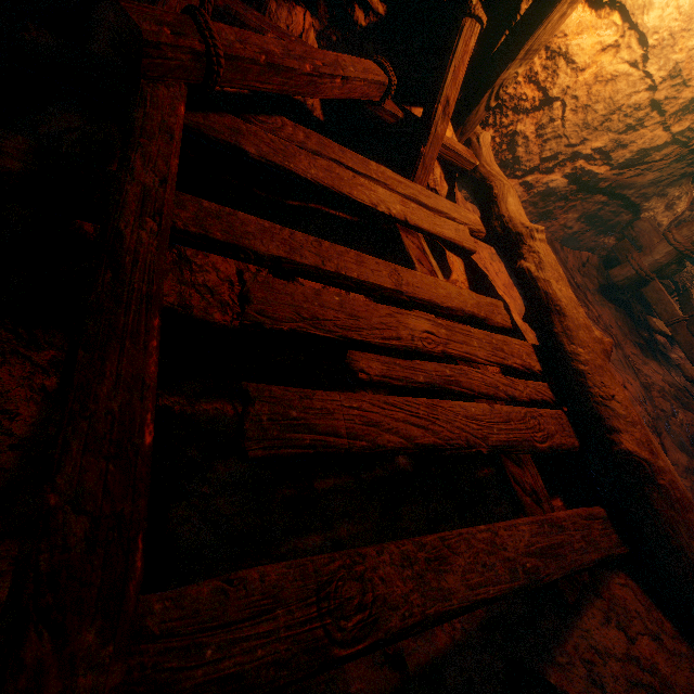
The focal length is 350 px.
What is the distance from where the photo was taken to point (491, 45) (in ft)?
9.54

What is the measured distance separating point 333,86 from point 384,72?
625mm

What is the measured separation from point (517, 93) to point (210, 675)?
4.40 m

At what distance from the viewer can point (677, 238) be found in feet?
14.7

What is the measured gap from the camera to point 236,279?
1892 mm

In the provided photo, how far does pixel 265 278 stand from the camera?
4.62 ft

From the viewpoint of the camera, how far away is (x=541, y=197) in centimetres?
450

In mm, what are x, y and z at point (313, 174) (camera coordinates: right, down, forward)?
(-187, -977, 1960)

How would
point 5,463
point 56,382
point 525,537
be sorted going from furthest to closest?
point 525,537, point 56,382, point 5,463

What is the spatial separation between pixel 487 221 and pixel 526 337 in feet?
3.40

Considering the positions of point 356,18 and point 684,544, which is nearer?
point 684,544

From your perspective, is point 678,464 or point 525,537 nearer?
point 525,537

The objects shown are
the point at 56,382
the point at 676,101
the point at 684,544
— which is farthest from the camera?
the point at 676,101

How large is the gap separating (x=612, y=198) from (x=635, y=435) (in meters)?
4.26

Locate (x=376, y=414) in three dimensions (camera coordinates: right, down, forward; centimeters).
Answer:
(12, 27, 137)

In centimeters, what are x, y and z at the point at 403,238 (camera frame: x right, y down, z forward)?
(38, -73, 232)

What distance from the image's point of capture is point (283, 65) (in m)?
1.69

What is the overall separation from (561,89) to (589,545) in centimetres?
393

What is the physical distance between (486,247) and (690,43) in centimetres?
230

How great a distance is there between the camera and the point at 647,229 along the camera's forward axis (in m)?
5.05

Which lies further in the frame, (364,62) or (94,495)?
(364,62)

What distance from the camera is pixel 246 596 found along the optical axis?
853mm

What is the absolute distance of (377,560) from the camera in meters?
1.07
